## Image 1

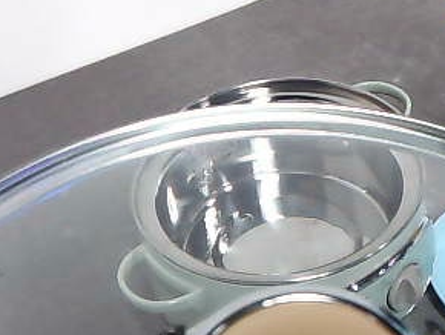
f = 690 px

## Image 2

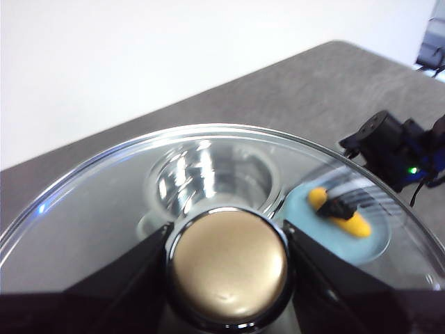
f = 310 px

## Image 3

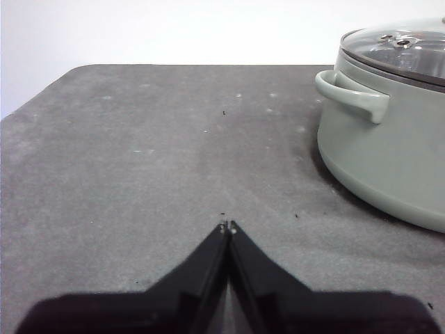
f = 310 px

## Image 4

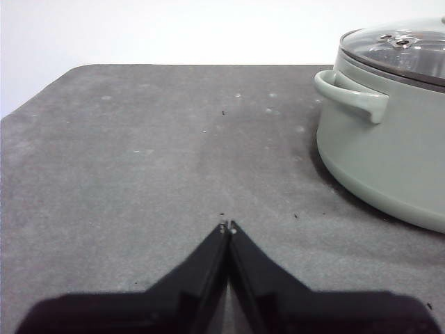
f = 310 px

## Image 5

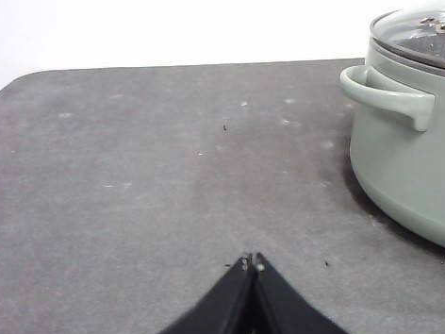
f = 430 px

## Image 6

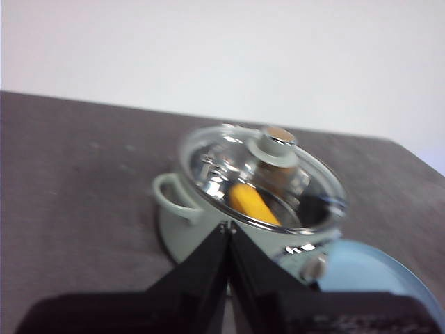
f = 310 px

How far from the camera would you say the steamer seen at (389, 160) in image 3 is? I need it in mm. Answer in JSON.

{"result_mm": 269}

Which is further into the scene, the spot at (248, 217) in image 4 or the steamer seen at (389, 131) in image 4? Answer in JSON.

{"result": "spot at (248, 217) in image 4"}

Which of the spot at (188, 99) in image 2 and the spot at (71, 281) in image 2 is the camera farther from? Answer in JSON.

{"result": "spot at (188, 99) in image 2"}

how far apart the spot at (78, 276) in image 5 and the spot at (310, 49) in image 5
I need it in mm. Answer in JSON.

{"result_mm": 604}

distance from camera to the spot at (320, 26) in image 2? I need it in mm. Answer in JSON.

{"result_mm": 1122}

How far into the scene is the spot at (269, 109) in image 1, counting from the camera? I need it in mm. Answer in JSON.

{"result_mm": 227}

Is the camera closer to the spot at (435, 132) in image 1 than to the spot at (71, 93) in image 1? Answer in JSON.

{"result": true}

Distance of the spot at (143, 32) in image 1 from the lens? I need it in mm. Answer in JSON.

{"result_mm": 980}

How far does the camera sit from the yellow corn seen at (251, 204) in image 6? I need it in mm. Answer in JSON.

{"result_mm": 454}

